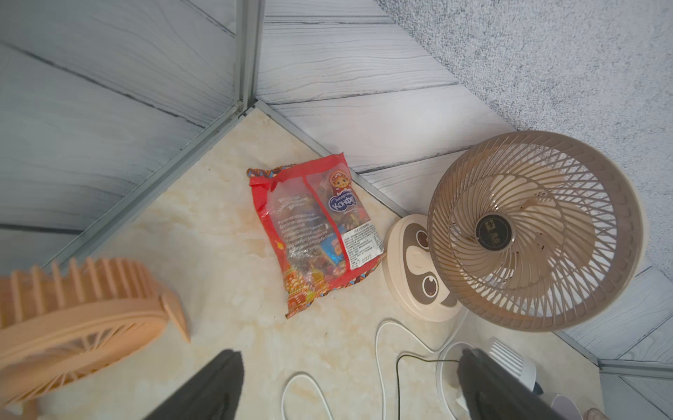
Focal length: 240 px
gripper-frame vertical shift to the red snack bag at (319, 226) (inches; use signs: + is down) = 3.9
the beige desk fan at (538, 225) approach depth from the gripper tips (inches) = 7.3
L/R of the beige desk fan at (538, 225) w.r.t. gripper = right
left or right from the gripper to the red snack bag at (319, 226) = left
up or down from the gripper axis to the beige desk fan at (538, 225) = down
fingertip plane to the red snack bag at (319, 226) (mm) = 266
